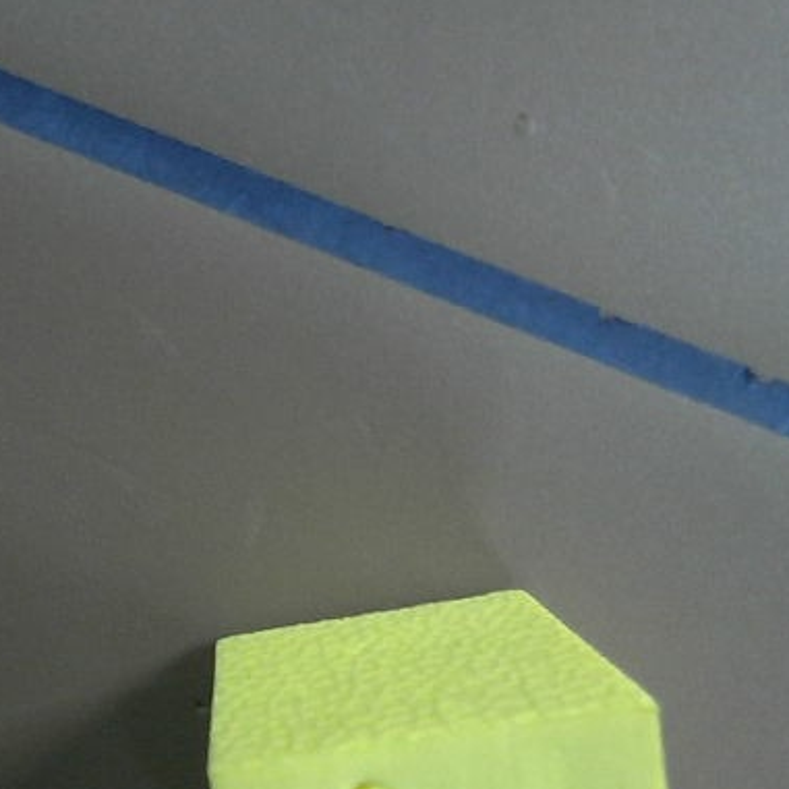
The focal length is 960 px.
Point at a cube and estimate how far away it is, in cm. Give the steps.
Location: (423, 763)
Endpoints: (210, 754), (661, 754)
Apparent span = 661 - 210 = 451 px
True span ≈ 6.0 cm
Distance = focal length × true span / apparent span = 960 × 6.0 / 451 = 12.8 cm
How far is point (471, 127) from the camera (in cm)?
18.6
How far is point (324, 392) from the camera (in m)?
0.19
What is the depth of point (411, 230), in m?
0.19
